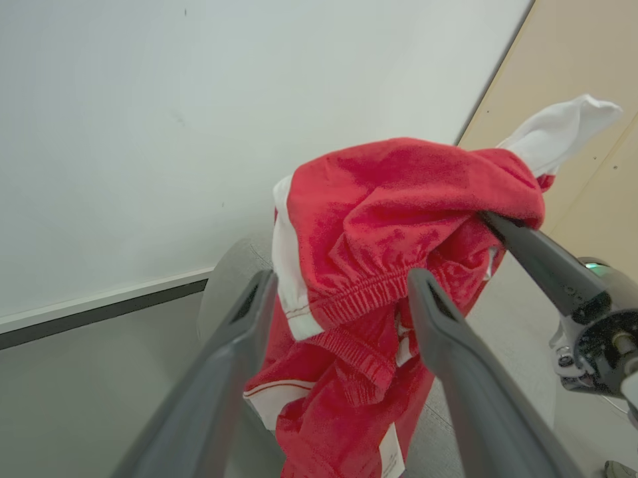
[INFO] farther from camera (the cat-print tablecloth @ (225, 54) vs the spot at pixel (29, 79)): no cat-print tablecloth in view
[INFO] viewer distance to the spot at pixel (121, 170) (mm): 552
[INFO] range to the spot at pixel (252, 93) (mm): 657
